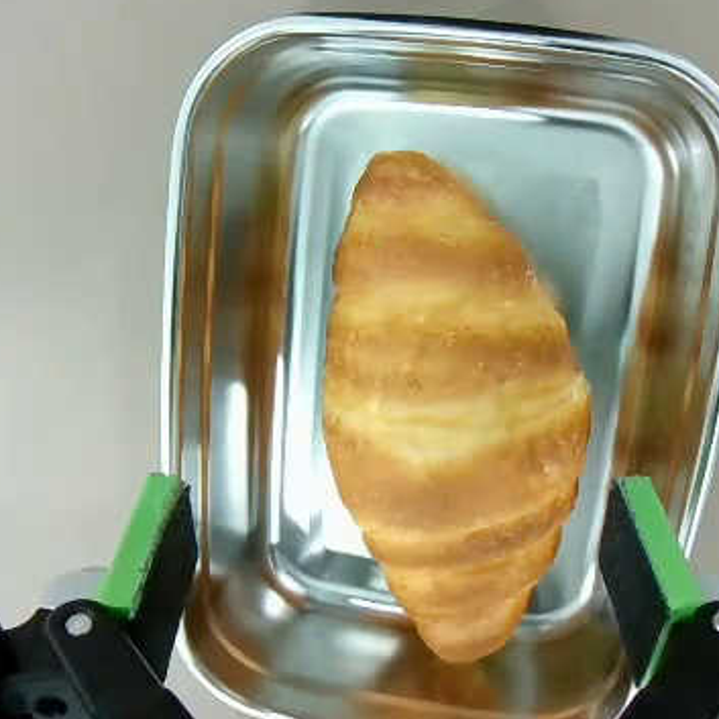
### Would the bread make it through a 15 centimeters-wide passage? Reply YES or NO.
YES

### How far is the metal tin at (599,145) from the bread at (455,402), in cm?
about 7.8 centimeters

